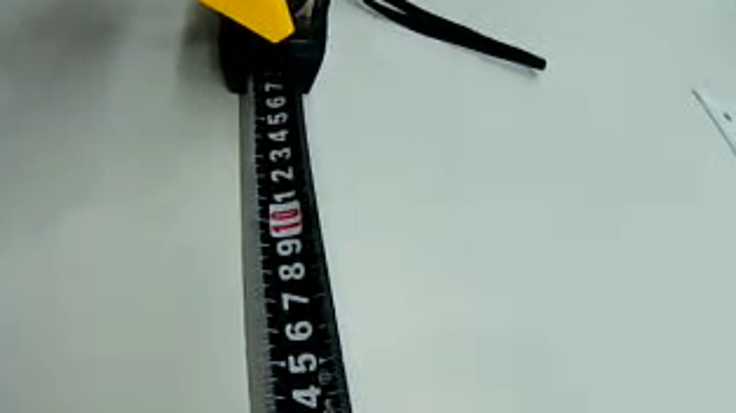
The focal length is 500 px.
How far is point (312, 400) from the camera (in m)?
0.13
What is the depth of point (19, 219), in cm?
15.7
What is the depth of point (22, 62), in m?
0.20
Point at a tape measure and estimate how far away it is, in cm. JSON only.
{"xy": [308, 404], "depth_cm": 13.0}
